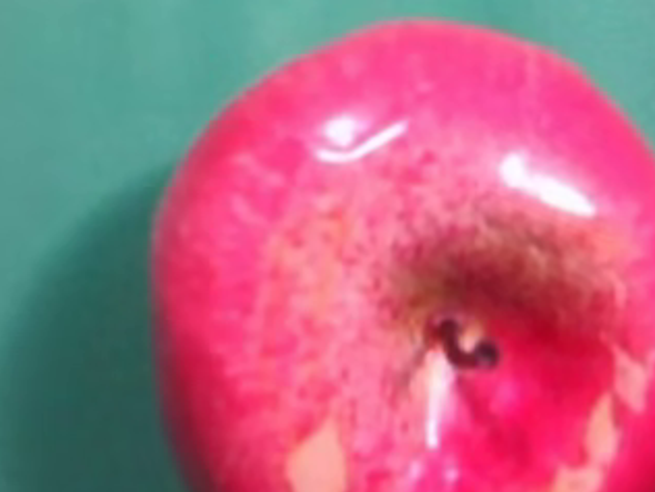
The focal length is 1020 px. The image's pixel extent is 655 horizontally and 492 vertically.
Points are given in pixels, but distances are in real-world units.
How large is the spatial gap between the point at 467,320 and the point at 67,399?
0.092 meters

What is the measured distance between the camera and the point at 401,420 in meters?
0.118

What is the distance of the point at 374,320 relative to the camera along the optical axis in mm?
117

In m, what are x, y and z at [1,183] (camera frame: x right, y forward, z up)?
(-0.058, 0.184, 0.011)

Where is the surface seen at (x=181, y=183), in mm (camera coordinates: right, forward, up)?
(-18, 128, 8)

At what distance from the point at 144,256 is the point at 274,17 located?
4.9cm

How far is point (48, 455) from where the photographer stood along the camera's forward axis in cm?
18.8

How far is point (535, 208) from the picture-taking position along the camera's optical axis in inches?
4.51

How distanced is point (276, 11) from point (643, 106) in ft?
0.226

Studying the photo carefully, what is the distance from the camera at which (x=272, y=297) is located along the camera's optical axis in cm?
11.5

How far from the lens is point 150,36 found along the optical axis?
0.182 meters

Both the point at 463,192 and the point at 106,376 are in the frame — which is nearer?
the point at 463,192

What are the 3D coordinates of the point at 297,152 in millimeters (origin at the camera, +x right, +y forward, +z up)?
(-3, 118, 11)

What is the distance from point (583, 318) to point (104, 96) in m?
0.102

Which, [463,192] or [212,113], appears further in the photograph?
[212,113]

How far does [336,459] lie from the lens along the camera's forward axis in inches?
4.58

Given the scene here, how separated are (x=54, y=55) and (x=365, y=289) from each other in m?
0.094

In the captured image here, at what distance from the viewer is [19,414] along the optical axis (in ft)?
0.613

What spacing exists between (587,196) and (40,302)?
10.8 centimetres

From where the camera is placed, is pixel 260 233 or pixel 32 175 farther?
pixel 32 175

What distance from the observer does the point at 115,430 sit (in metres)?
0.187
